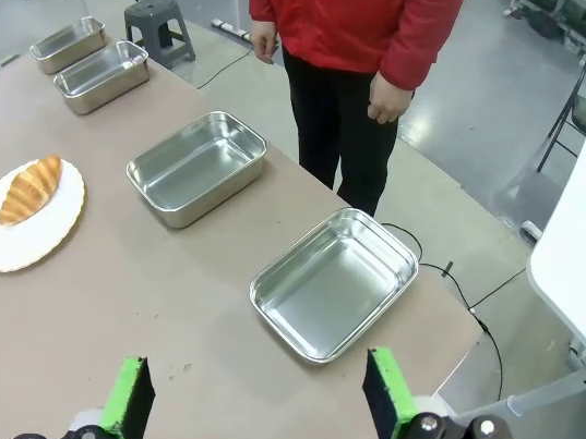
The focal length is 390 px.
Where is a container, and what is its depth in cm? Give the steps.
Position in the image: (194, 170)
Edges: (148, 200), (254, 132)
Size in the image = √((254 - 148)² + (200 - 132)²) = 126 px
Physical size ≈ 18.8 cm
Distance = focal length · physical size / size in the image = 390 · 18.8 / 126 = 58.2 cm
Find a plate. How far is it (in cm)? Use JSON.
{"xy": [2, 248], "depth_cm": 54.9}
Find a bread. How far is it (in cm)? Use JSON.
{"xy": [34, 185], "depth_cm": 56.3}
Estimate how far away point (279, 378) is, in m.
0.43
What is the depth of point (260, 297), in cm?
46.4
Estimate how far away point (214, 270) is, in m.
0.51
